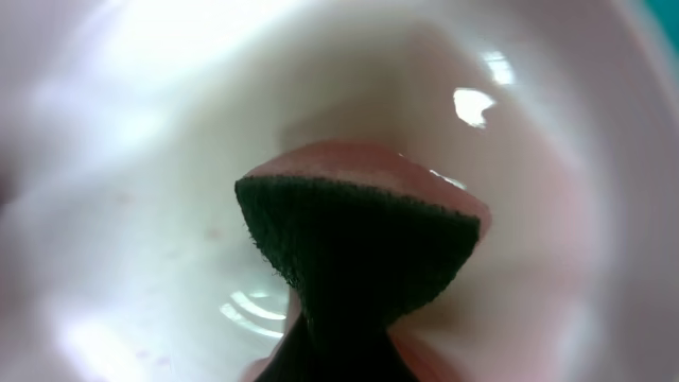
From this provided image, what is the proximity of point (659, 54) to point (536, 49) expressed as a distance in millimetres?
26

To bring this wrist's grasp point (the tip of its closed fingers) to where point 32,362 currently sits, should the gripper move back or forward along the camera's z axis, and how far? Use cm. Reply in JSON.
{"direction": "forward", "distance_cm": 2.6}

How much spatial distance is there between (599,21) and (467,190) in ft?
0.155

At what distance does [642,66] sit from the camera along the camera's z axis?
7.7 cm

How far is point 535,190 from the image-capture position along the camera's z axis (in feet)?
0.282

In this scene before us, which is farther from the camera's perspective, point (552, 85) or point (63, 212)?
point (63, 212)

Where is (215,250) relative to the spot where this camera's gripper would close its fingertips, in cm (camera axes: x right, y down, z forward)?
(-3.5, -1.7, 0.7)

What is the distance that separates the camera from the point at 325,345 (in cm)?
7.1

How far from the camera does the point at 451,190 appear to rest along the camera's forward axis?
8.9 cm

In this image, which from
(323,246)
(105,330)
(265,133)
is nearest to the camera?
(323,246)

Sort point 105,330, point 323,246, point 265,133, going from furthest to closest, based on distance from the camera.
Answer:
point 105,330, point 265,133, point 323,246

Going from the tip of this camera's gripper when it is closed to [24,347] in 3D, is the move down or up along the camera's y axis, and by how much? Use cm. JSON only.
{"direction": "down", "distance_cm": 2.1}

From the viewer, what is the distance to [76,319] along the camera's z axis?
0.376 feet

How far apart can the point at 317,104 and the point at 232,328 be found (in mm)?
73

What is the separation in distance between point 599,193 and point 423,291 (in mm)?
51

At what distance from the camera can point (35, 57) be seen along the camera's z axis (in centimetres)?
9.7

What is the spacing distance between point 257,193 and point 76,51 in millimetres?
69

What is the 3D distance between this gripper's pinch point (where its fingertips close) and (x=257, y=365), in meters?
0.035

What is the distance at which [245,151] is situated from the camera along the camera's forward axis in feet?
0.307

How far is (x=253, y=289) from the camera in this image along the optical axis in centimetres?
10.3

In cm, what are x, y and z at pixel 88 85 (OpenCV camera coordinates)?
(-7.0, -2.9, 9.6)

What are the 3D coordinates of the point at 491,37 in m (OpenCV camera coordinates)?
(0.036, -0.036, 0.080)

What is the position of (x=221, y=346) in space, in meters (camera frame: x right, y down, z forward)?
(-0.037, 0.050, 0.109)

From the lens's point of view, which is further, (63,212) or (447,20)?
(63,212)

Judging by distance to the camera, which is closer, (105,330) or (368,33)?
(368,33)

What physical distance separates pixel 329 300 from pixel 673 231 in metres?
0.086

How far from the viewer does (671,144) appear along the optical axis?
0.080 m
